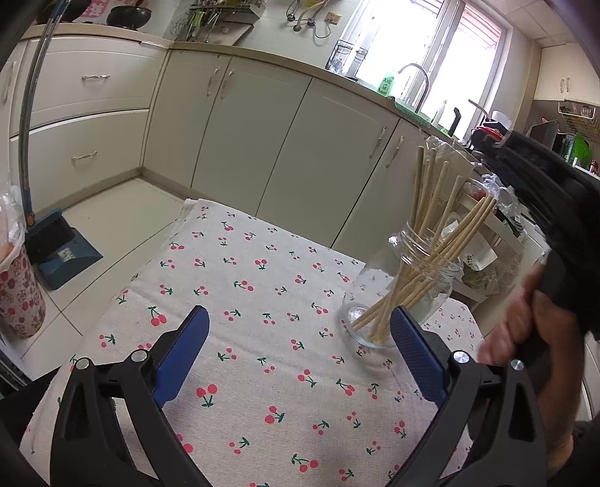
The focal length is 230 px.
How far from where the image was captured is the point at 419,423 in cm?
14.4

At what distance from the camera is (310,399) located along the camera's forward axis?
0.145 m

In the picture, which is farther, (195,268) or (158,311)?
(195,268)

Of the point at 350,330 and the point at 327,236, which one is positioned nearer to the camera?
the point at 350,330

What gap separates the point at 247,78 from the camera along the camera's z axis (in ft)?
2.501

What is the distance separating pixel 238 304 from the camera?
0.195 metres

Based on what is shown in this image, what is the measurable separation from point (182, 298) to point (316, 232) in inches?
35.23

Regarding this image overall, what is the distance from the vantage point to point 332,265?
1.015 ft

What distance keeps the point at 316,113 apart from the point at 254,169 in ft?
1.165

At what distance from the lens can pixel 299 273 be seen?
268mm

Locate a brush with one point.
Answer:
(56, 244)

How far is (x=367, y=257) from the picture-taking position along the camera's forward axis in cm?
104.0

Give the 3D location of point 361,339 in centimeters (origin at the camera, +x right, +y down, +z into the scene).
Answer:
(6.3, 9.5, 21.0)

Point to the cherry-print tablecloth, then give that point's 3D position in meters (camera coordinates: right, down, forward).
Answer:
[263, 300], at (-0.033, 0.053, 0.212)

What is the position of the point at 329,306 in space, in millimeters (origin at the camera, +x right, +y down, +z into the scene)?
(33, 68, 243)

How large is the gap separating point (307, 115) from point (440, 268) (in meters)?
0.835

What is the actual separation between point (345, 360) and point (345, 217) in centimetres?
83.6

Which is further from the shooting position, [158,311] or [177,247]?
[177,247]

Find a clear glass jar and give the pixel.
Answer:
(409,292)

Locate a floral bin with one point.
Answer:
[19,296]

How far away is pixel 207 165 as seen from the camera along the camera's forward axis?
3.235 feet
